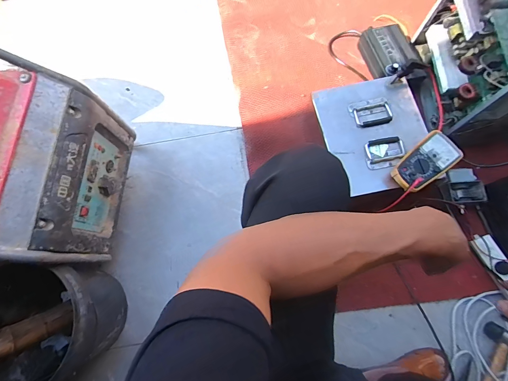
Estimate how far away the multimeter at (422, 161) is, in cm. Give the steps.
Edges: (400, 187), (451, 140)
Physical span ~ 17.3 cm
Apparent span = sqrt((451 - 400)**2 + (187 - 140)**2) = 69 px
Focal length ~ 290 px
Distance = focal length * physical span / apparent span = 290 * 17.3 / 69 = 72.7 cm
